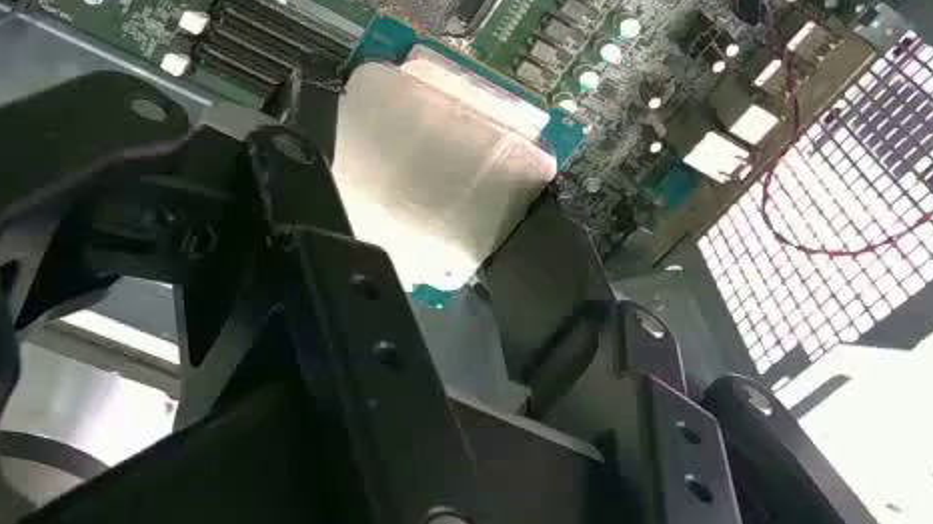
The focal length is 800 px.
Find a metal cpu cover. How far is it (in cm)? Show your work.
Pixel: (441, 179)
Edges: (348, 88), (501, 241)
Span in pixels = sqrt((501 - 348)**2 + (241 - 88)**2) = 216 px
Real span ~ 4.1 cm
Distance from the camera = focal length * real span / span in pixels = 800 * 4.1 / 216 = 15.2 cm
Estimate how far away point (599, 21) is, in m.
0.318
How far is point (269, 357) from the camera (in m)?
0.088
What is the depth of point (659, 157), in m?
0.354
